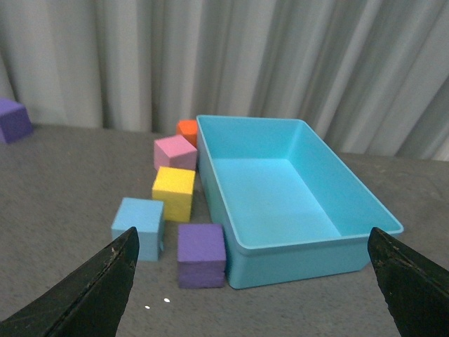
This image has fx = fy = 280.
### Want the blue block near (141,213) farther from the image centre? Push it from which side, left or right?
Right.

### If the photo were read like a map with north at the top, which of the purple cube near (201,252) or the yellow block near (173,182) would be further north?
The yellow block.

